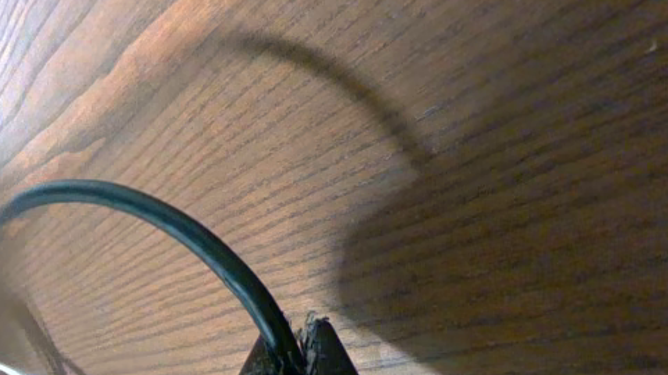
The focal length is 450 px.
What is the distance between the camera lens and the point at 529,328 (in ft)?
0.279

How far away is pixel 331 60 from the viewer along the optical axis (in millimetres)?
103

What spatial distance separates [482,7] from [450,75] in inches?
0.50

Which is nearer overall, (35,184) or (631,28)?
(631,28)

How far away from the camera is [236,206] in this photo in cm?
12.7

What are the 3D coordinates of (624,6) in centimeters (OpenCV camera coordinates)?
(4.3, -2.7, 7.3)

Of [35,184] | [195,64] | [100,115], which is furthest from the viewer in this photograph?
[35,184]

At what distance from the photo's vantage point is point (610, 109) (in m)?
0.075

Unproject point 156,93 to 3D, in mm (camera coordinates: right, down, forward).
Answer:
(-58, -31, 143)

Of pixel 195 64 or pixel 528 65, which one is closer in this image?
pixel 528 65

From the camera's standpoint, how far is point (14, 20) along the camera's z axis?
7.95 inches

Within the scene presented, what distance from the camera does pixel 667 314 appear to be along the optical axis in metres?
0.074

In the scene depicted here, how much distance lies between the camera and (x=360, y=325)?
10.7cm

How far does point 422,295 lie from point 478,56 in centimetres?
4.9

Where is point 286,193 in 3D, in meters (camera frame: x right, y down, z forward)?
(-0.012, 0.002, 0.116)

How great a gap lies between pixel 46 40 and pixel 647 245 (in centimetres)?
21.8

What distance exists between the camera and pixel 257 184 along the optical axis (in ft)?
0.398

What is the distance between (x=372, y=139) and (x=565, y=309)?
1.90 inches

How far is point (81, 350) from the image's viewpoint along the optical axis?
20.3cm

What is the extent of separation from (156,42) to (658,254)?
0.451ft

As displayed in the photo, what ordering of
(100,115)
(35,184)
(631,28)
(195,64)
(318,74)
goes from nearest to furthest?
(631,28) → (318,74) → (195,64) → (100,115) → (35,184)

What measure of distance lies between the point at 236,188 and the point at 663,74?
0.095m

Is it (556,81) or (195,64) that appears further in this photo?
(195,64)
